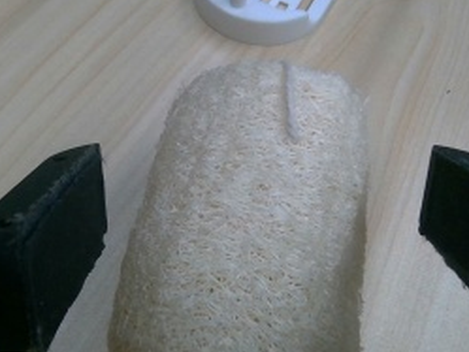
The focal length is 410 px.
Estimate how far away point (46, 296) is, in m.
0.069
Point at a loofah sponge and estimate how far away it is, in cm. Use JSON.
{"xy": [238, 296], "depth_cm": 8.3}
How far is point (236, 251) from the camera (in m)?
0.088
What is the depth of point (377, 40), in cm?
19.5
